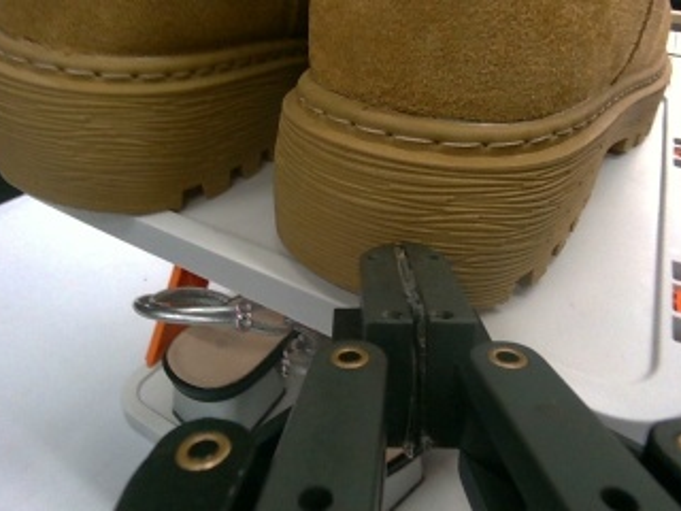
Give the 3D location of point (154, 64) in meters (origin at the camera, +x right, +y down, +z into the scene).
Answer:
(-0.052, -0.053, 0.131)

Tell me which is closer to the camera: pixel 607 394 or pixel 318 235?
pixel 607 394

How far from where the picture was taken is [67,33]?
0.124m

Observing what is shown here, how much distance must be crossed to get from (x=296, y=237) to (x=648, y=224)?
118 millimetres

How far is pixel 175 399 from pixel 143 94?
19.0 centimetres

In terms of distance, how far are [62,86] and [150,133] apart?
0.078ft

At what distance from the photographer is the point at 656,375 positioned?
3.47 inches

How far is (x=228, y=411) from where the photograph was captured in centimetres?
24.6

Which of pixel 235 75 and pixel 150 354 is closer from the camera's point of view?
pixel 235 75

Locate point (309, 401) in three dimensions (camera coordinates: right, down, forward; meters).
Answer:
(-0.004, 0.019, 0.061)

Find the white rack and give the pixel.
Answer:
(611,309)

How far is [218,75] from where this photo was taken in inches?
5.70

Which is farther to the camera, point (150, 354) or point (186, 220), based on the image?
point (150, 354)

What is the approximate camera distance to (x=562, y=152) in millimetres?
108

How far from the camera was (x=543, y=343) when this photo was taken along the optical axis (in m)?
0.094

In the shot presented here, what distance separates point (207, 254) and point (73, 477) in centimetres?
20.1

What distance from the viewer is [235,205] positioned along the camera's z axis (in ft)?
0.520

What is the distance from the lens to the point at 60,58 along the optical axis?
126mm
